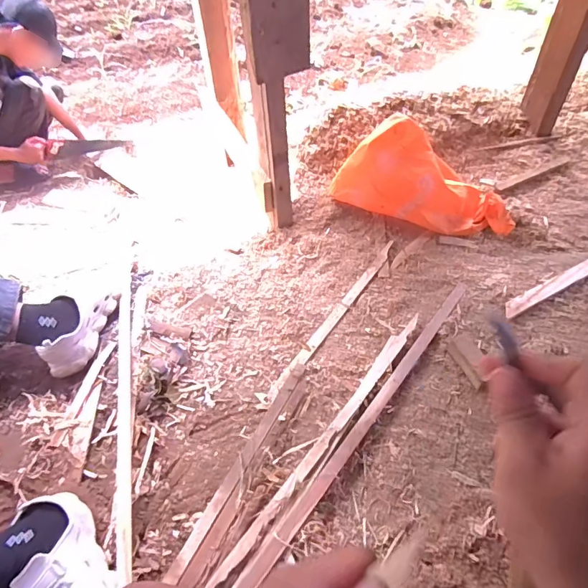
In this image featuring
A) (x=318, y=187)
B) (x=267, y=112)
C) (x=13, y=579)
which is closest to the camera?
(x=13, y=579)

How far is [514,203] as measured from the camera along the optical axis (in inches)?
47.94

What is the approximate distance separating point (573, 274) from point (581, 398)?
951 millimetres

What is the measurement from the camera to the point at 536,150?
137.3 centimetres

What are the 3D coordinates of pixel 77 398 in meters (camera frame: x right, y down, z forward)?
(-0.431, 0.207, 0.894)

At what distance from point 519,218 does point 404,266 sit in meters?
0.351

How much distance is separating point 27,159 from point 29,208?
0.341 m

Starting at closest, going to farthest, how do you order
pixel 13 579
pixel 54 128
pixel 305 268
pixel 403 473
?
pixel 13 579
pixel 403 473
pixel 305 268
pixel 54 128

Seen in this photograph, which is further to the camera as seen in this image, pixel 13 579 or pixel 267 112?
pixel 267 112

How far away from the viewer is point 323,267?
1099mm

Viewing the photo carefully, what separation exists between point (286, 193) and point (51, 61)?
166.6 centimetres

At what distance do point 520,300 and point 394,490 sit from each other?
0.512 metres

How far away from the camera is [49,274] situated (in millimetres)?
1316

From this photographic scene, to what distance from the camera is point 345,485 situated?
2.474ft

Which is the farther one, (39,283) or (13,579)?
(39,283)

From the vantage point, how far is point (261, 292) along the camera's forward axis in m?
1.072

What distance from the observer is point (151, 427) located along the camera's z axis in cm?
84.0

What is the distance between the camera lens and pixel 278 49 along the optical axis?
859mm

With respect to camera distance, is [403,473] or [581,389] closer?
[581,389]

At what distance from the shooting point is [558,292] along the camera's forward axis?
99.8 cm

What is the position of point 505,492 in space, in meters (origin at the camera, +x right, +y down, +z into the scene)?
(0.105, 0.099, 0.223)

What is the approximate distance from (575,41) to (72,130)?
2.078 meters

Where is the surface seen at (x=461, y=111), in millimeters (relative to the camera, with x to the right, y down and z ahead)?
(512, -558, 1374)
